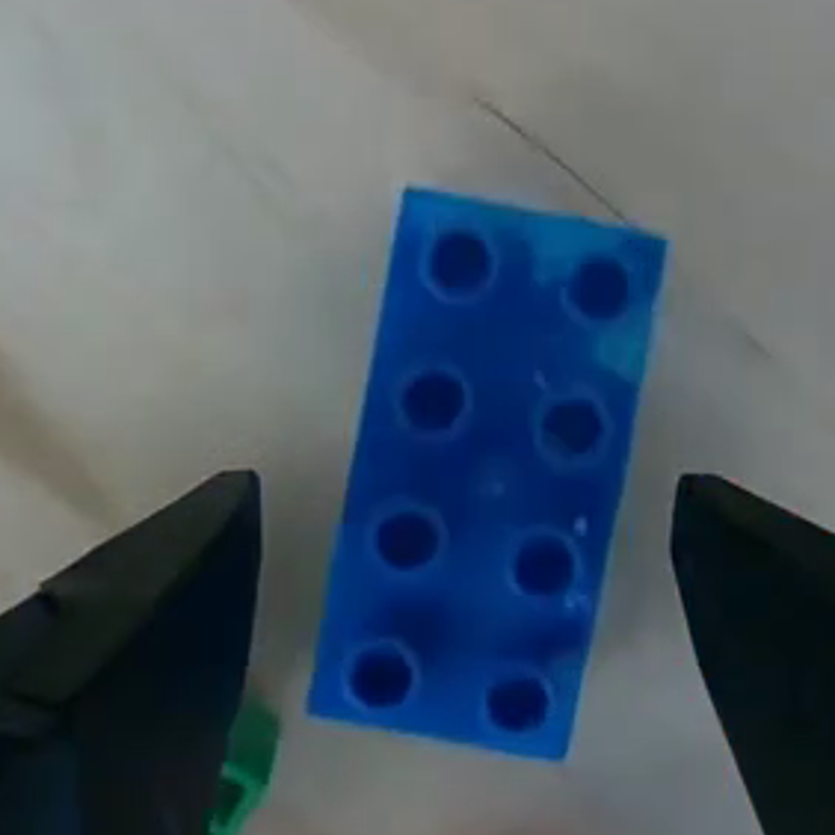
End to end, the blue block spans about 64 millimetres.
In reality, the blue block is 32 millimetres wide.
